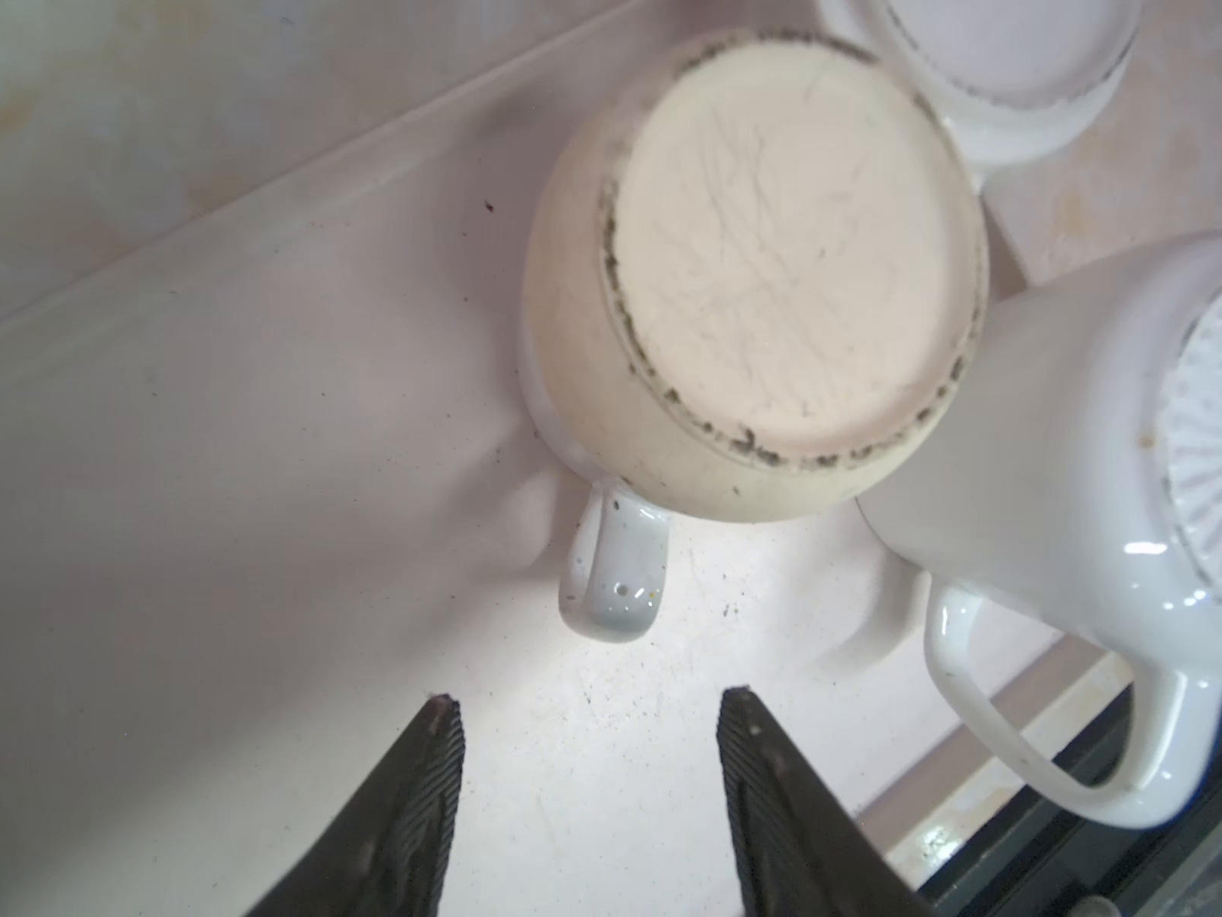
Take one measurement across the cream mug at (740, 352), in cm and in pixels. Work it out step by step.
Real size ~ 7.3 cm
Endpoints: (590, 118), (837, 502)
Size in the image = sqrt((837 - 590)**2 + (502 - 118)**2) = 457 px
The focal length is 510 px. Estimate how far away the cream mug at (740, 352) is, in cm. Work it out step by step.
Distance = focal length * real size / size in the image = 510 * 7.3 / 457 = 8.1 cm
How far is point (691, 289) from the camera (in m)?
0.084
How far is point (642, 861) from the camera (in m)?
0.169
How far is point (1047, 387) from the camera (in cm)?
11.3
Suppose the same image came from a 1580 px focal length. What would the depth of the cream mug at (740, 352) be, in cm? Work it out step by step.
Distance = focal length * real size / size in the image = 1580 * 7.3 / 457 = 25.2 cm
